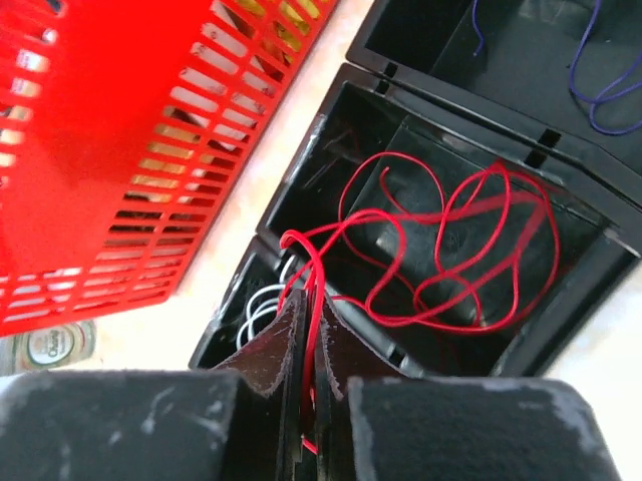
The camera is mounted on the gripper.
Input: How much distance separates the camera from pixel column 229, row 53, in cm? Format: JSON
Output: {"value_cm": 28.6}
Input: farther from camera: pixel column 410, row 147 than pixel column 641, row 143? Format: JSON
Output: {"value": true}
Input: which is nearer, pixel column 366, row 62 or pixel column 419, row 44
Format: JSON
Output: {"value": "pixel column 366, row 62"}
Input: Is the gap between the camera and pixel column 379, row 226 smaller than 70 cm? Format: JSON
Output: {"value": true}
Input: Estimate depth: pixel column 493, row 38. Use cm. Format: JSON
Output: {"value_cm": 25.5}
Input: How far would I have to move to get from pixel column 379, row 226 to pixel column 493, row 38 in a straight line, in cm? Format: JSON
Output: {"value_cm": 14.6}
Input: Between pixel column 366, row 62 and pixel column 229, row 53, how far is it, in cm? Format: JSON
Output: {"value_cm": 12.0}
